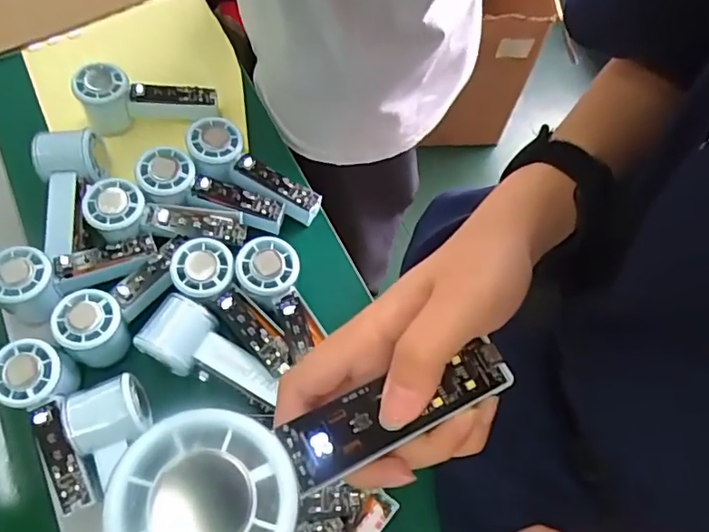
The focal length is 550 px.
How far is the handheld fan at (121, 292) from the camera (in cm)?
52.4
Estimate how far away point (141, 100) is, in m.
0.592
